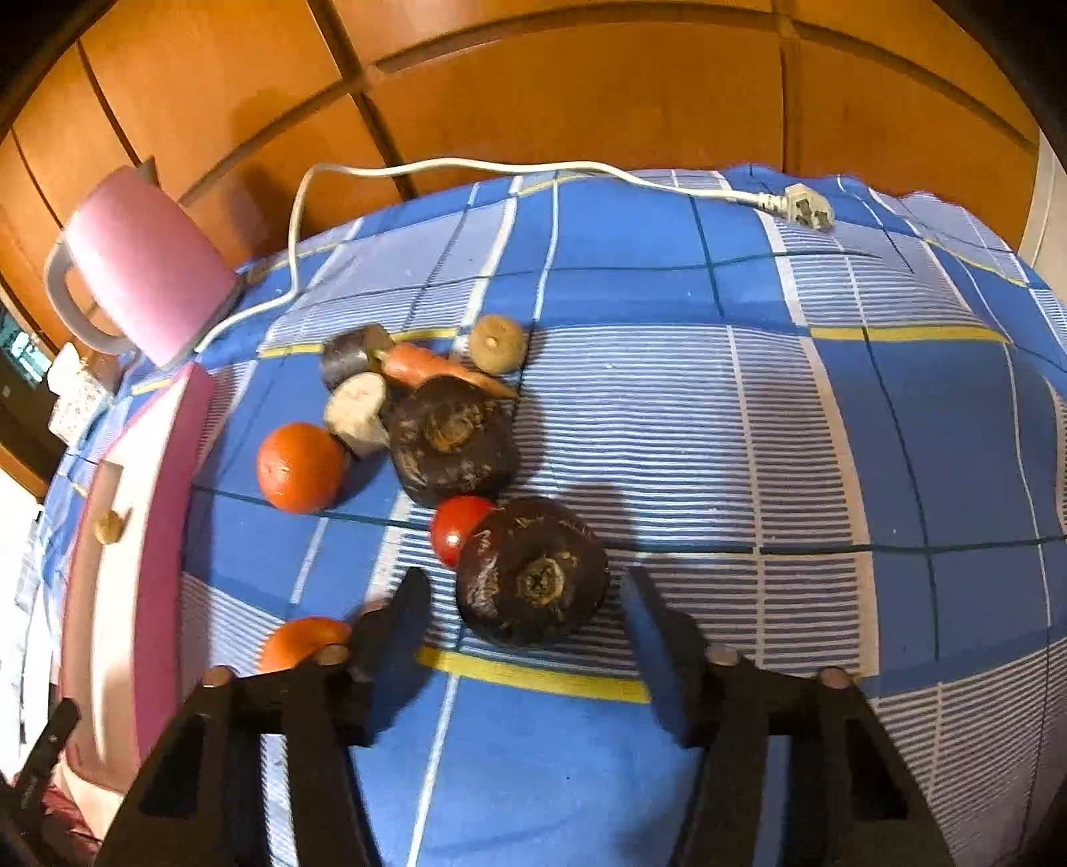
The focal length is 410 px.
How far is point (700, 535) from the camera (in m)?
0.12
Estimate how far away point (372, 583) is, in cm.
14.3
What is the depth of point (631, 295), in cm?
19.2
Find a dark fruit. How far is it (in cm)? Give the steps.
Location: (531, 570)
Endpoints: (475, 631), (583, 523)
Size in the image = √((583 - 475)² + (631 - 523)²) = 153 px
Physical size ≈ 4.2 cm
Distance from the camera = focal length × physical size / size in the image = 410 × 4.2 / 153 = 11.3 cm
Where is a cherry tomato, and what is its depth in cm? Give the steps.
Location: (457, 516)
Endpoints: (435, 552), (473, 496)
Size in the image = √((473 - 435)² + (552 - 496)²) = 68 px
Physical size ≈ 2.2 cm
Distance from the camera = focal length × physical size / size in the image = 410 × 2.2 / 68 = 13.3 cm
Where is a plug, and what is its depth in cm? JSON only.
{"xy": [809, 209], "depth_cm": 18.2}
